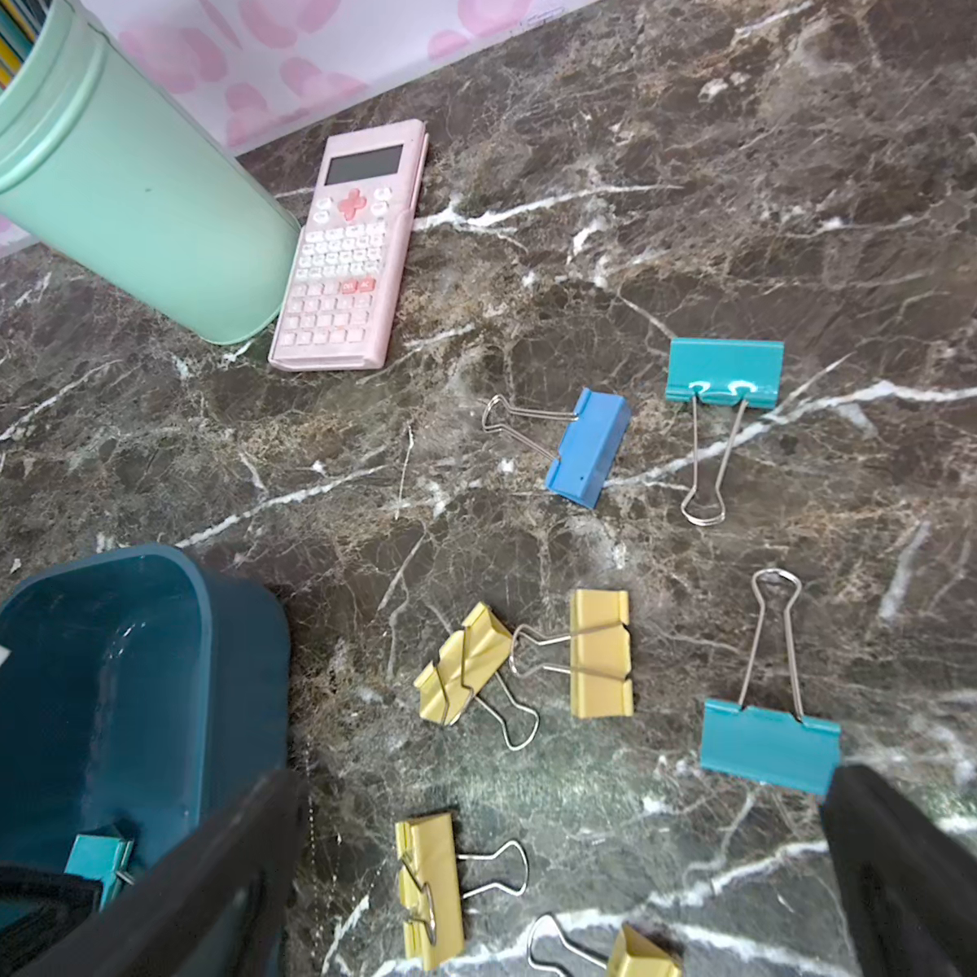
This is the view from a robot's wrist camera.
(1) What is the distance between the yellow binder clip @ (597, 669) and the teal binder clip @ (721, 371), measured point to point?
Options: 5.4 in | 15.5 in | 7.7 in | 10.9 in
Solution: 5.4 in
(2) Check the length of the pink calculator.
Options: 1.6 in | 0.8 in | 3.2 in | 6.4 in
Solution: 6.4 in
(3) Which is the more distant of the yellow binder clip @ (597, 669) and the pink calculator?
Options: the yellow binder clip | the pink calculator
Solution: the pink calculator
